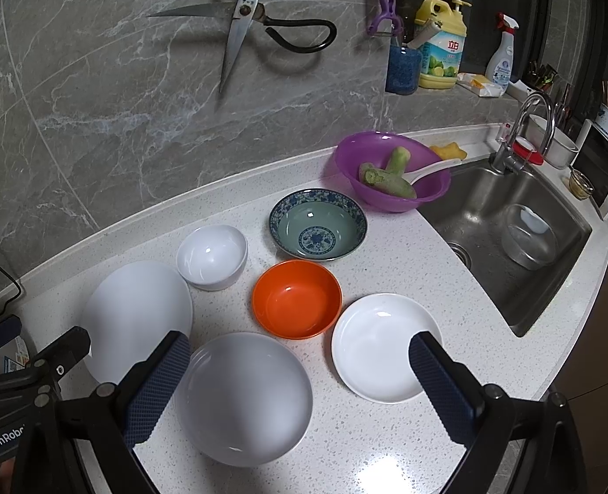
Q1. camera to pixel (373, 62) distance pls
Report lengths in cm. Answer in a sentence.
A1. Pixel (373, 62) has a depth from the camera of 39.0 centimetres.

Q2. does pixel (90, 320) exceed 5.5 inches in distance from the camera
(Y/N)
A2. Y

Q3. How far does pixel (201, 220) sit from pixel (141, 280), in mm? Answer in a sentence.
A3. The segment joining pixel (141, 280) and pixel (201, 220) has a length of 157 millimetres.

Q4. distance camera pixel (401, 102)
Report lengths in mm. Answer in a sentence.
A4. The z-distance from the camera to pixel (401, 102) is 484 millimetres.

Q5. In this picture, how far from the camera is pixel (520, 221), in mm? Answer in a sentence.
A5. Pixel (520, 221) sits 663 millimetres from the camera.

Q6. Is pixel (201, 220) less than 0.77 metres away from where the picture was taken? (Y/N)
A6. Y

